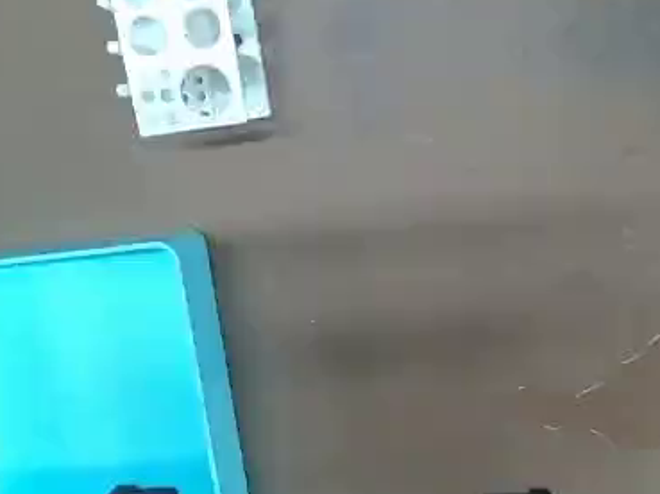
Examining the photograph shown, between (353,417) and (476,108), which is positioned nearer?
(476,108)

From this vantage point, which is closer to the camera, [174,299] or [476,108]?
[476,108]

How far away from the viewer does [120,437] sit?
0.597 metres

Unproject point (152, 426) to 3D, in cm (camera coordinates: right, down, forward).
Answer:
(-15.0, 15.4, 59.3)

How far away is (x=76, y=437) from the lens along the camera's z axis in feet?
1.970

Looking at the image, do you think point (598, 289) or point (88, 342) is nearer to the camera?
point (598, 289)

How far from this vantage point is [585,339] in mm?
549

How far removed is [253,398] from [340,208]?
17.7 cm

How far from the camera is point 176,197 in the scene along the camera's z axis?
0.550 m

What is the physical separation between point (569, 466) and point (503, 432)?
0.067 m

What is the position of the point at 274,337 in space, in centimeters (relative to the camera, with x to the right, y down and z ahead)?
(-4.4, 7.4, 56.8)

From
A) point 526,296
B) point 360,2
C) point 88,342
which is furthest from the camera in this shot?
point 88,342

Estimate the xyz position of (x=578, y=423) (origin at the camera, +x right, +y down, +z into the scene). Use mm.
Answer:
(210, 149, 564)

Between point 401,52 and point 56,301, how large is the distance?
33.8 centimetres

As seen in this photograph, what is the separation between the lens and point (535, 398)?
1.844 ft

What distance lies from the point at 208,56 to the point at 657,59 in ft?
1.061

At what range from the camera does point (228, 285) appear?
56.2 cm

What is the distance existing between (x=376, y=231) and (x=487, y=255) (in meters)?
0.089

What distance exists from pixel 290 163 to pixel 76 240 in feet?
0.598

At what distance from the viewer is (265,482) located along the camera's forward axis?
1.958 feet

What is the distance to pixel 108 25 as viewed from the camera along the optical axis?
527mm

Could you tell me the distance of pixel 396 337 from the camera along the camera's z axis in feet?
1.838

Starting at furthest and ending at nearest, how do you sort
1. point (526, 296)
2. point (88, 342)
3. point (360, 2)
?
point (88, 342) > point (526, 296) > point (360, 2)
